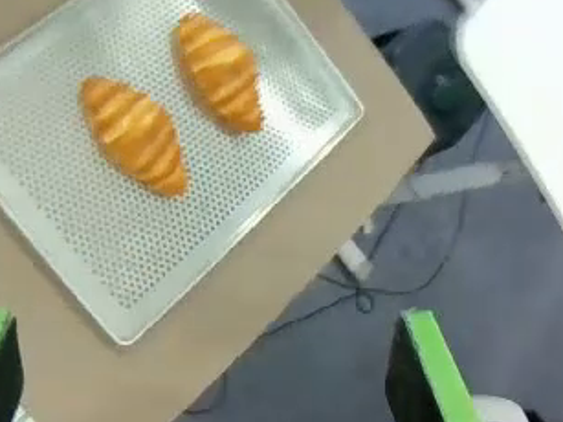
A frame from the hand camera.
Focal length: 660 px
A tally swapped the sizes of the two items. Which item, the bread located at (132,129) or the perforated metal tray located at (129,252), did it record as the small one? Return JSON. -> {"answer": "the perforated metal tray"}
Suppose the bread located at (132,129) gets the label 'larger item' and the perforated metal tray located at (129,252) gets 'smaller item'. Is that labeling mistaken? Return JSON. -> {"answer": "yes"}
